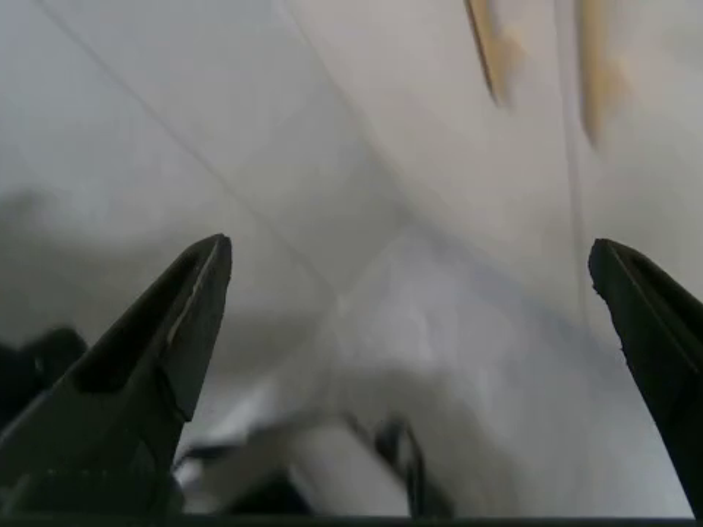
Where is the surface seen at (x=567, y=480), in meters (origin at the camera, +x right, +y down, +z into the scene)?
(0.335, 0.337, 0.720)

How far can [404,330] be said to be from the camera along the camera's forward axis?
0.958 meters

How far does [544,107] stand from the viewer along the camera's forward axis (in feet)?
1.263

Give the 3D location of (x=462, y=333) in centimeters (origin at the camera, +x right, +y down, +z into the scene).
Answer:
(21.0, 13.1, 89.5)

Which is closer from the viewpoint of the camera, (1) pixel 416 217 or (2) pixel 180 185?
(2) pixel 180 185

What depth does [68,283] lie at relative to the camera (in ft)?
2.245

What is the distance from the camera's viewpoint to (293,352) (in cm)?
103.4

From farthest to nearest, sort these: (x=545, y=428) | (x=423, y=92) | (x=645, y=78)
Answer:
(x=545, y=428) → (x=423, y=92) → (x=645, y=78)

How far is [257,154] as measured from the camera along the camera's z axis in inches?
27.74

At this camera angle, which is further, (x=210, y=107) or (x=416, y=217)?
(x=416, y=217)

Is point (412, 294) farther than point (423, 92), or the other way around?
point (412, 294)

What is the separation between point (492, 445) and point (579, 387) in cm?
17.3

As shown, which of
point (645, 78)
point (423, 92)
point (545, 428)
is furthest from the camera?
point (545, 428)

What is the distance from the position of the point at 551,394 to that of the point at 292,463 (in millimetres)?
431

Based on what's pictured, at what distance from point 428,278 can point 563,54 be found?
673mm

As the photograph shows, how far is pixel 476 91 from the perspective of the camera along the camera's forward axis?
43.8 cm

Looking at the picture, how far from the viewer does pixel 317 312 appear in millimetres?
1001

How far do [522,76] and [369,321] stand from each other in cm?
69.7

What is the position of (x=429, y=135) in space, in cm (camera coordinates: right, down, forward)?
(10.0, -16.2, 60.0)

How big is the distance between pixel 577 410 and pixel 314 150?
0.590 m

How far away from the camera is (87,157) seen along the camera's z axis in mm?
593

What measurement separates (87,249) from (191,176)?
170 millimetres

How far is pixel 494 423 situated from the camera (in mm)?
807
